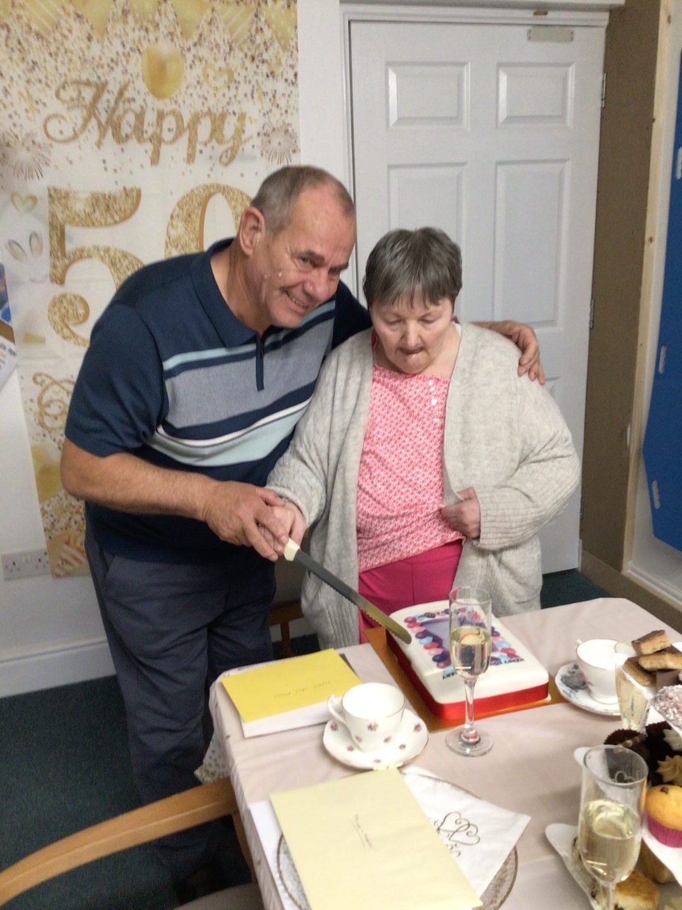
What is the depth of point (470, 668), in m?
1.027
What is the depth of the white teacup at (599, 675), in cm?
109.4
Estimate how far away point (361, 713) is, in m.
1.017
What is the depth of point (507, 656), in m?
1.117
